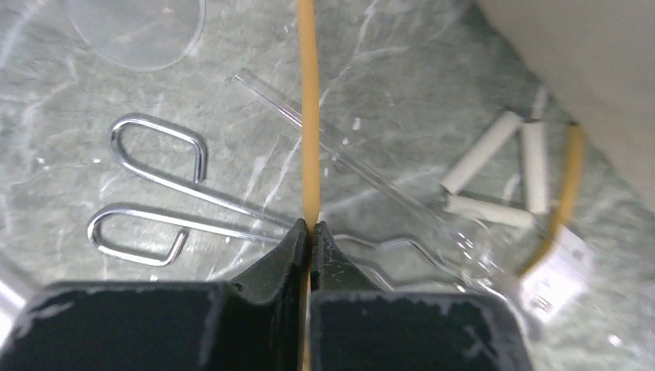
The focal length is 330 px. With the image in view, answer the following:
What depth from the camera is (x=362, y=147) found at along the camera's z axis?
18.4 cm

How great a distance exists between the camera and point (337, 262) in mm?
96

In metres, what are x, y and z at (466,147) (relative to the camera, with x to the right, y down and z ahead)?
(0.080, -0.023, 0.190)

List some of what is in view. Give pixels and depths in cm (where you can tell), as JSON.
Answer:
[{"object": "tan rubber tube", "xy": [310, 116]}, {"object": "glass rod", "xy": [335, 148]}, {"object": "clear dish", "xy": [139, 27]}, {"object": "white triangle", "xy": [502, 174], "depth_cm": 19.6}]

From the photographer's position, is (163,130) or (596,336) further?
(596,336)

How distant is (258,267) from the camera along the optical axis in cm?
9.2

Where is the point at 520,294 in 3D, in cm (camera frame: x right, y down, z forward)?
(11.5, 6.3, 19.6)

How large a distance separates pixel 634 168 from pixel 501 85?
9.7cm

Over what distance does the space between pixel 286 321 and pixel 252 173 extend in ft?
0.413

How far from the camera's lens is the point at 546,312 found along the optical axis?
7.71 inches

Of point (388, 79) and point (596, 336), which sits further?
point (596, 336)

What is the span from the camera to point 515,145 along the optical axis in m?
0.193

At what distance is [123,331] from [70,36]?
0.605ft

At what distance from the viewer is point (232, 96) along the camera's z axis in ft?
0.562

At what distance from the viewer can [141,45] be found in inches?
6.38

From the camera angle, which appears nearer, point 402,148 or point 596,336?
point 402,148

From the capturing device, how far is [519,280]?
0.697ft

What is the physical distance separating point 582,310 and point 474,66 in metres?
0.181
